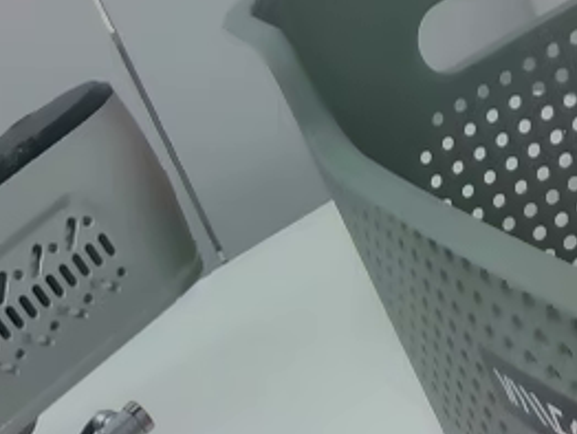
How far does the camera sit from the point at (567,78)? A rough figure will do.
0.51 meters.
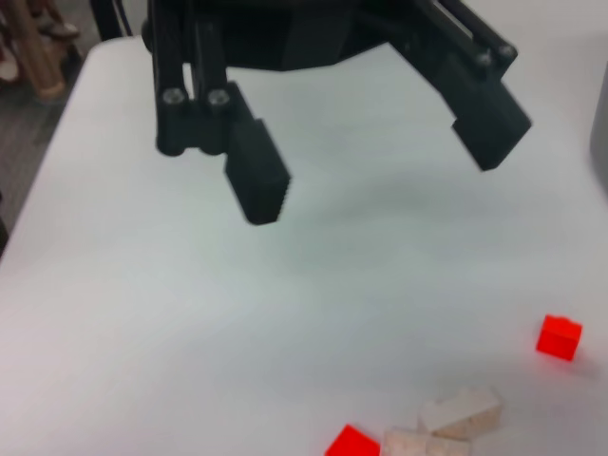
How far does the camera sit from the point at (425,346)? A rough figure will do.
0.25 meters.
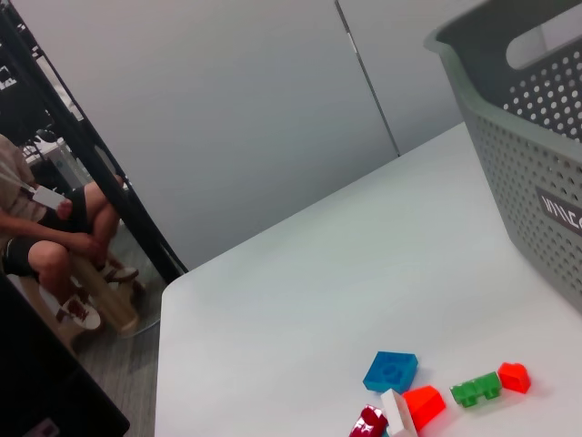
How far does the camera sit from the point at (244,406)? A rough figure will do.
0.46 meters.
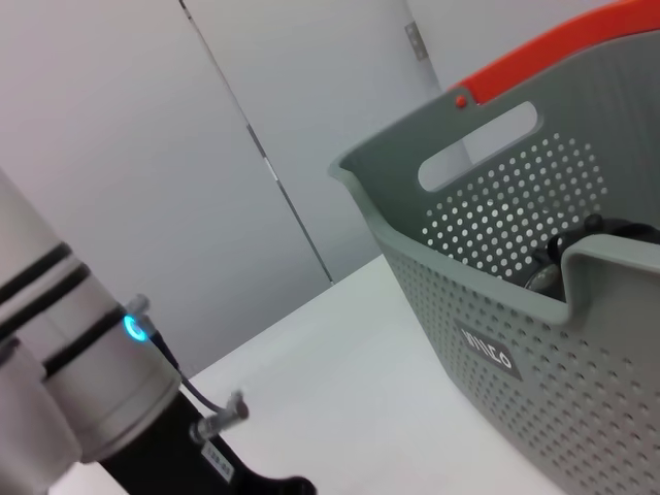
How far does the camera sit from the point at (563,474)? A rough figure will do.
0.32 meters.
